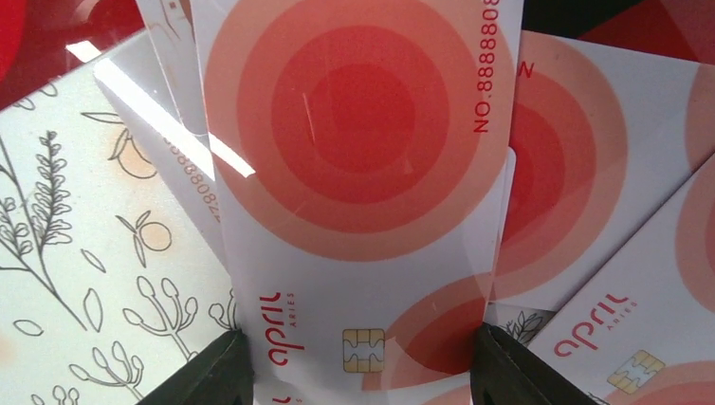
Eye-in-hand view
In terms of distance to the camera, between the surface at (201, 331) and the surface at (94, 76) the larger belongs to the surface at (201, 331).
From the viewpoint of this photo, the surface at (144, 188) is 8.2 cm away.
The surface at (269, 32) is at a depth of 6.8 cm.
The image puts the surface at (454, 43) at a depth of 6.9 cm.
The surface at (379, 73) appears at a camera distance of 7.0 cm.
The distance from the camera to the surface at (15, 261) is 8.8 cm.
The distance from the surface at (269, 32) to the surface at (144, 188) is 4.0 cm.
